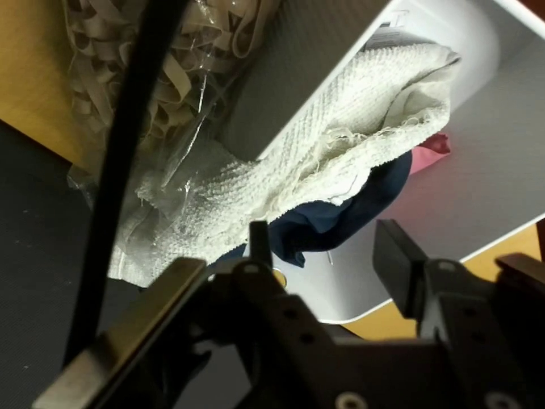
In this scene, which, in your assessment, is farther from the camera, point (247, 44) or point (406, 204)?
point (406, 204)

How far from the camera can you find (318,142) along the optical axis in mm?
327

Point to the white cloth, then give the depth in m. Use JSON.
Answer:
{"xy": [311, 165], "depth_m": 0.339}

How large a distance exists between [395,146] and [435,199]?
15.1cm

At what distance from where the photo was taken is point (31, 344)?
0.541 m

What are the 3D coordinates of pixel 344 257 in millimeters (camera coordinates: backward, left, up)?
(-578, -98, -72)

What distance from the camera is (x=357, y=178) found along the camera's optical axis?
385 mm

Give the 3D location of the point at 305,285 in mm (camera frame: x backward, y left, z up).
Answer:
(-587, -45, -113)

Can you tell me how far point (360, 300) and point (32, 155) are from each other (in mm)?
429

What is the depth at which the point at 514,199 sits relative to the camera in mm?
405

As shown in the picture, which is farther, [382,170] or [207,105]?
[382,170]

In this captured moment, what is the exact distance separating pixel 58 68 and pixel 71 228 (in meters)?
0.207

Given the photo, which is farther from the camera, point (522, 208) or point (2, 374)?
point (2, 374)

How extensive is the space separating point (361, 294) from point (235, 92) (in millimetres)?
357

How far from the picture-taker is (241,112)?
27.3 cm

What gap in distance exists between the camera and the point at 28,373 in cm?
55.4

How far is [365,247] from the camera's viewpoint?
55.4cm

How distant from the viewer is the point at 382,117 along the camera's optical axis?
36.1 cm
